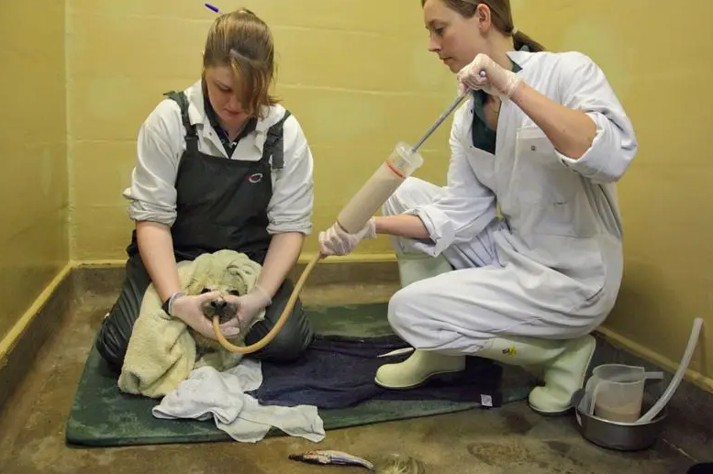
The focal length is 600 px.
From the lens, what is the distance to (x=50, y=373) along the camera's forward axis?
5.43 feet

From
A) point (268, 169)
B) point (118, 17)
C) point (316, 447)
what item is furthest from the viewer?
point (118, 17)

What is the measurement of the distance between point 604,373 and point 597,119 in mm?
676

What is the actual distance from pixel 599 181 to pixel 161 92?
165 centimetres

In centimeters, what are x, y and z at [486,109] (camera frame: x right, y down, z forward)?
(34, -33, 155)

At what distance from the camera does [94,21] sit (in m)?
2.16

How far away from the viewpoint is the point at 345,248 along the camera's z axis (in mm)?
1392

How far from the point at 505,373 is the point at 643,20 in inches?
41.7

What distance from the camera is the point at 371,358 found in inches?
71.2

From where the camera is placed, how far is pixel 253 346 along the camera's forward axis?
4.71 feet

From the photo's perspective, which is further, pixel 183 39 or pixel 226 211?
pixel 183 39

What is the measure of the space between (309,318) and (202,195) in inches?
28.1

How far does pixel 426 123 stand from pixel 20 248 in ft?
5.37

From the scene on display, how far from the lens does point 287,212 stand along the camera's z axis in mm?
1641

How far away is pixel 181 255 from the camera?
67.4 inches

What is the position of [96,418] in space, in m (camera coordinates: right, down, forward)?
(-0.60, 0.42, 1.39)

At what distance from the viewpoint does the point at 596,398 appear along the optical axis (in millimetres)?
1446

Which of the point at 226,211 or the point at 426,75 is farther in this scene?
the point at 426,75

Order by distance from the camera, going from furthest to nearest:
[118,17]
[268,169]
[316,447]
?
[118,17], [268,169], [316,447]

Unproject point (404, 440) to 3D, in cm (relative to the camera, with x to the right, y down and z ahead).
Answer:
(11, 47, 140)

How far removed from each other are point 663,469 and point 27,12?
2000mm

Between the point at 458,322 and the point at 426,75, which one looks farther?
the point at 426,75

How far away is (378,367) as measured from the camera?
1755 mm
